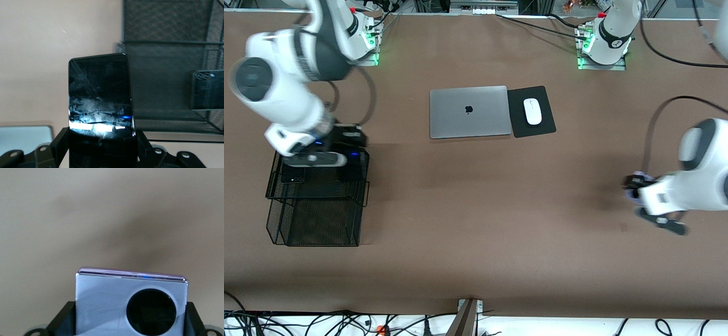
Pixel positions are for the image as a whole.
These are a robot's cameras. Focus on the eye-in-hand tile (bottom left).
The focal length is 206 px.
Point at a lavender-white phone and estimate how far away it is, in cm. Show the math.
Location: (131, 311)
Endpoints: (76, 311), (184, 312)
Size in pixels = sqrt((184 - 76)^2 + (312 - 311)^2) = 108 px
True size ≈ 7.1 cm
Distance from the camera = focal length * true size / size in pixels = 206 * 7.1 / 108 = 13.5 cm
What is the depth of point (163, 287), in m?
0.131
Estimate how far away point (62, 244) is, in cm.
33.7
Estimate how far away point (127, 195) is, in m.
0.320
